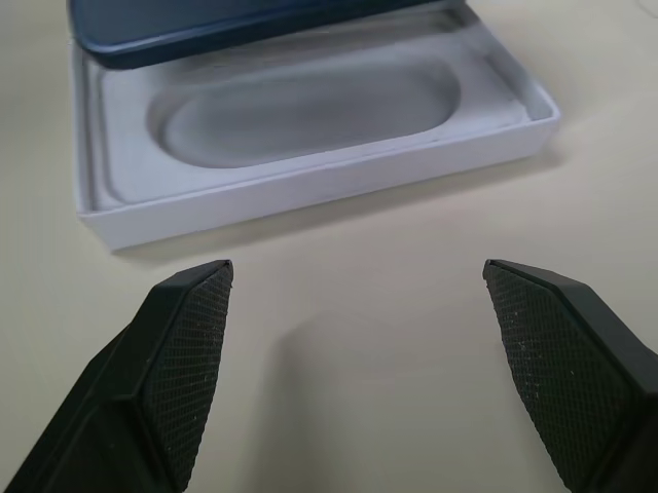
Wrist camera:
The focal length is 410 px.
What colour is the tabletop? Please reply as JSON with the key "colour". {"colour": "beige"}
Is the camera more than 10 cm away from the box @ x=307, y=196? yes
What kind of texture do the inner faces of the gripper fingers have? They have a fine, grid-like texture of tiny bumps.
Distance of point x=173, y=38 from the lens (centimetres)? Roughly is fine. It's 12 cm away.
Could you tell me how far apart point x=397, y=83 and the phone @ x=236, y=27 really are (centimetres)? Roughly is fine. I'd say 10 cm.
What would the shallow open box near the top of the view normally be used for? It is normally used to hold and protect an item placed inside it.
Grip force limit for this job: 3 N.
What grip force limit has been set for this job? The grip force limit is set to 3 N.
